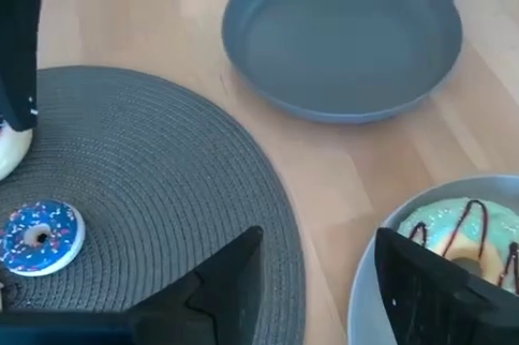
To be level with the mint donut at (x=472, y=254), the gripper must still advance 6.7 cm.
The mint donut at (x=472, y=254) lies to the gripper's right.
